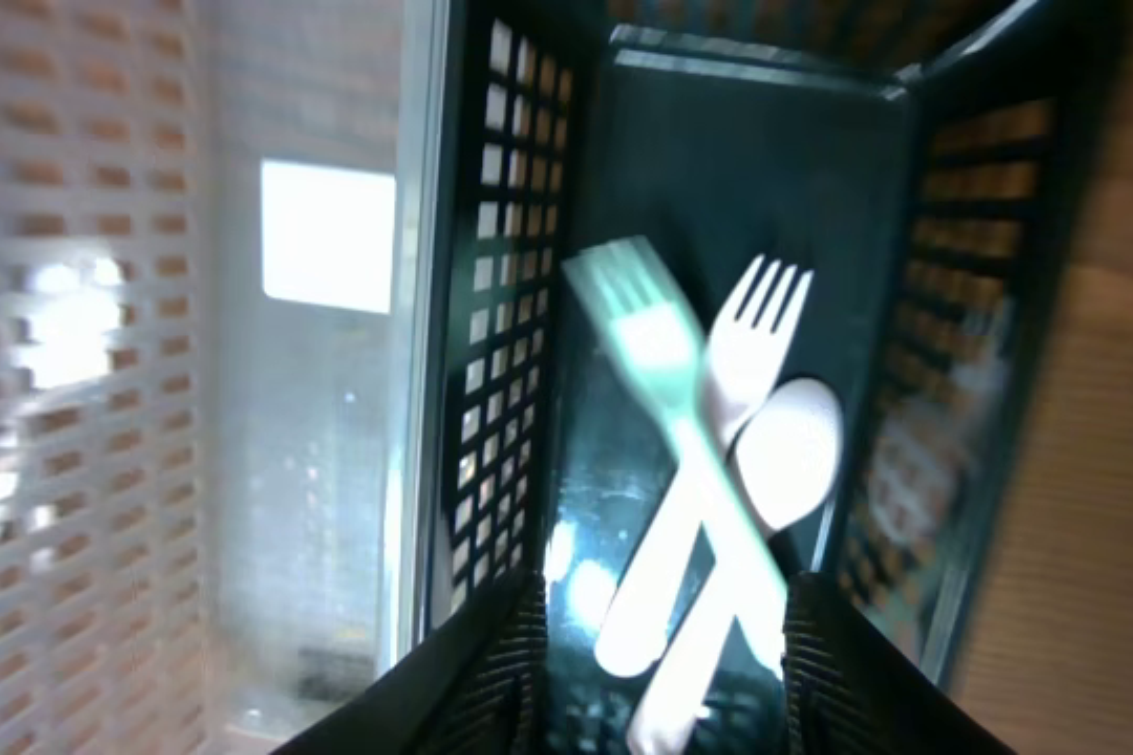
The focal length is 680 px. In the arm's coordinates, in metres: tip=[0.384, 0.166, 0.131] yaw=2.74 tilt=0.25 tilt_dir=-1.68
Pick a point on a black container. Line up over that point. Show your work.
Black container: pixel (735, 147)
Going straight down, the gripper lands at: (691, 407)
Error right in the picture ≈ 0.012 m
Error up in the picture ≈ 0.081 m
Picture right, in the arm's axes = (cos(yaw), sin(yaw)) = (cos(2.74), sin(2.74)) = (-0.920, 0.391)
Picture up, in the arm's axes = (-sin(yaw), cos(yaw)) = (-0.391, -0.920)
Move = error right * picture right + error up * picture up = 0.012 * (-0.920, 0.391) + 0.081 * (-0.391, -0.920) = (-0.043, -0.070) m
Target = tip + move = (0.384, 0.166) + (-0.043, -0.070) = (0.341, 0.096) m
Length of the move = sqrt((-0.043)^2 + (-0.070)^2) = 0.082 m
Lined up to begin with (within 0.02 m)? 0.082 >= 0.02, so no
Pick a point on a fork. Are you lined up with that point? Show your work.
Fork: pixel (747, 334)
Going straight down, the gripper lands at: (691, 407)
Error right in the picture ≈ 0.017 m
Error up in the picture ≈ 0.024 m
Picture right, in the arm's axes = (cos(yaw), sin(yaw)) = (cos(2.74), sin(2.74)) = (-0.920, 0.391)
Picture up, in the arm's axes = (-sin(yaw), cos(yaw)) = (-0.391, -0.920)
Move = error right * picture right + error up * picture up = 0.017 * (-0.920, 0.391) + 0.024 * (-0.391, -0.920) = (-0.025, -0.015) m
Target = tip + move = (0.384, 0.166) + (-0.025, -0.015) = (0.359, 0.151) m
Length of the move = sqrt((-0.025)^2 + (-0.015)^2) = 0.029 m
Lined up (within 0.02 m)? 0.029 >= 0.02, so no
